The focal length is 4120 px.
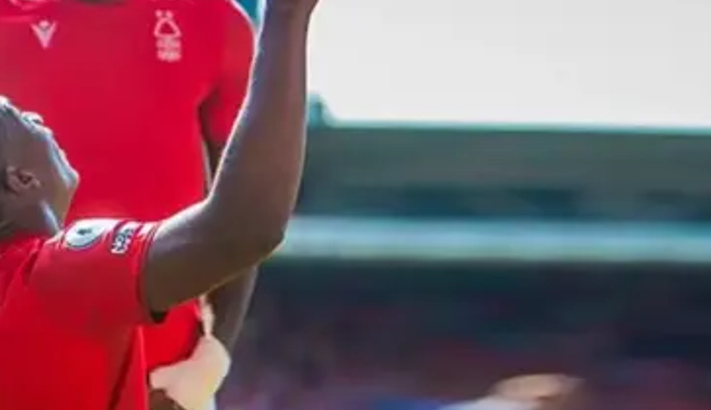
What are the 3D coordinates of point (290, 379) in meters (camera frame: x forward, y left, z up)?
(44.90, 0.70, -1.90)

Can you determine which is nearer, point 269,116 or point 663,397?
point 269,116

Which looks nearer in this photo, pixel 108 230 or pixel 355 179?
pixel 108 230

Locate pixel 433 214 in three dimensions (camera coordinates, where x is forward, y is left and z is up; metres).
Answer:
(44.80, -0.85, -0.11)

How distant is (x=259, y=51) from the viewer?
475cm

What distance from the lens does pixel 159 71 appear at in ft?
24.4

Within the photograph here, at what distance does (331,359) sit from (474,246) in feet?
8.66

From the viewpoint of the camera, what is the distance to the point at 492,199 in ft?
148

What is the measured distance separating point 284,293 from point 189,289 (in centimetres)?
4200

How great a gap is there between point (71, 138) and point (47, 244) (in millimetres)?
2114

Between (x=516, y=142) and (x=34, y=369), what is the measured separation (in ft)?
122

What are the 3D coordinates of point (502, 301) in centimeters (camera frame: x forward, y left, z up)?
(4818, -172, -112)

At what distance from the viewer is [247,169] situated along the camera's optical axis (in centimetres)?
470

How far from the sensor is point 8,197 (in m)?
5.41

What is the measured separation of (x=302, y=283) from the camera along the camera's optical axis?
47058 mm

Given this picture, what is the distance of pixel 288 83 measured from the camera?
470 centimetres

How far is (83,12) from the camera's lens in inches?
294

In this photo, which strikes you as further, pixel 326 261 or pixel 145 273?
pixel 326 261

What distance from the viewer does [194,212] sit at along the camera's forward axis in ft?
15.9

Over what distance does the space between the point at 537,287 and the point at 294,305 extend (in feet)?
10.5

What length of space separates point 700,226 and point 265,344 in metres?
5.01
